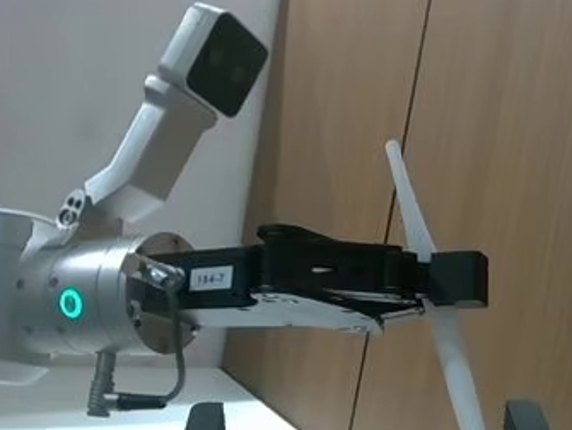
> Which of these is closer to the viewer: the surface at <516, 343> or the surface at <383, 50>? Answer in JSON.
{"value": "surface at <516, 343>"}
> Along the viewing direction, how far away is the surface at <340, 186>? (in cm) Answer in JSON.
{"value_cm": 84.9}
> what is distance between the surface at <383, 50> and the surface at <340, 186>
(in cm) Answer in JSON.
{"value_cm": 17.1}
> am i right that the surface at <531, 292> is further from camera than the surface at <93, 292>
Answer in JSON.
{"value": true}
